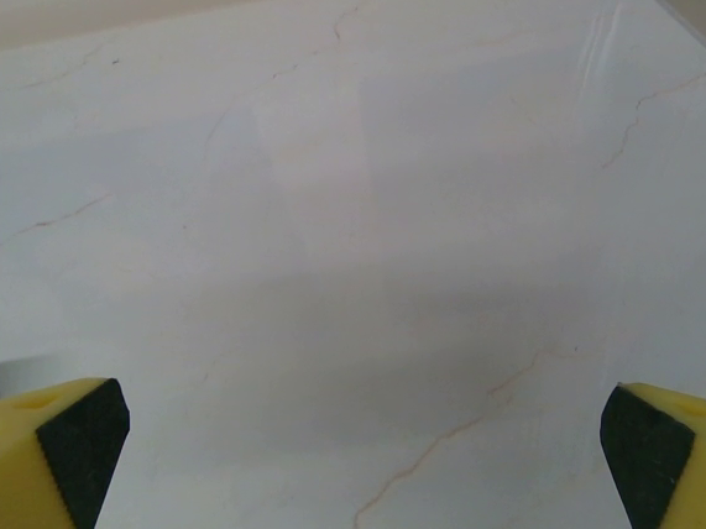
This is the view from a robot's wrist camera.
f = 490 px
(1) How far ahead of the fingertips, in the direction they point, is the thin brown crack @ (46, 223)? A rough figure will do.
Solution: approx. 200 millimeters
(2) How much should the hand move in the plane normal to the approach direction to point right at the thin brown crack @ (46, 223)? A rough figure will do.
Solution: left by 197 millimeters; down by 58 millimeters
